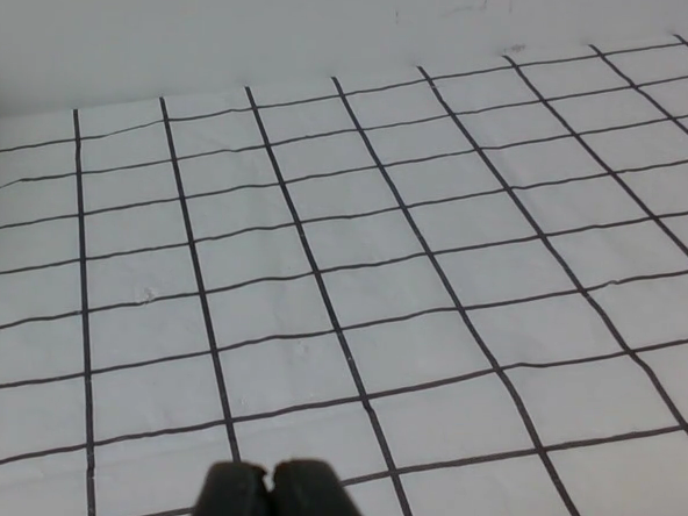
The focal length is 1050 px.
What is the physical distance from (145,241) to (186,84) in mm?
151

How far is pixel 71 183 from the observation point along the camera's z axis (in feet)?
1.678

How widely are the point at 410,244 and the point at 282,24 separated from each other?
18.2cm

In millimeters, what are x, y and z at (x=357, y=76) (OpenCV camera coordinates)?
(7, -102, 598)

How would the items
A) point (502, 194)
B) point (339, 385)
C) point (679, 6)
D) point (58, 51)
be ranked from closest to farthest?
point (339, 385) < point (502, 194) < point (58, 51) < point (679, 6)

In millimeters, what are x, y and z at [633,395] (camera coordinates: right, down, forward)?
(97, 47, 369)

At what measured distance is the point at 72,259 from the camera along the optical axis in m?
0.453

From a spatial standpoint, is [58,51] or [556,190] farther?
[58,51]

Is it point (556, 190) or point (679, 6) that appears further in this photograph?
point (679, 6)

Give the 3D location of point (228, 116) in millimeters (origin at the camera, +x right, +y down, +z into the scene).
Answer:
(-62, -76, 563)

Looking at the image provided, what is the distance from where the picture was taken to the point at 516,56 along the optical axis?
0.611 metres

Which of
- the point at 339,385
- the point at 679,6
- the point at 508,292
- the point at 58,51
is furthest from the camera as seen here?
the point at 679,6

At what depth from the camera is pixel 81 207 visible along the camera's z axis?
1.610 feet

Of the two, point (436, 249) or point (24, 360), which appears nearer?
point (24, 360)

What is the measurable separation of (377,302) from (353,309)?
0.034 ft

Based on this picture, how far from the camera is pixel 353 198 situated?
0.486 meters

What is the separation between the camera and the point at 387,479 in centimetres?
33.6

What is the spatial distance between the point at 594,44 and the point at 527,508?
36.2 centimetres

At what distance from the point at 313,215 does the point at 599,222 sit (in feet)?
0.401

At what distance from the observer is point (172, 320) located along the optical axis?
0.412m

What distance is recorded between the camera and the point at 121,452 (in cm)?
35.0

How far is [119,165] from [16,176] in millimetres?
52

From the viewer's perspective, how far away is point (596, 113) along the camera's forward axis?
550 millimetres
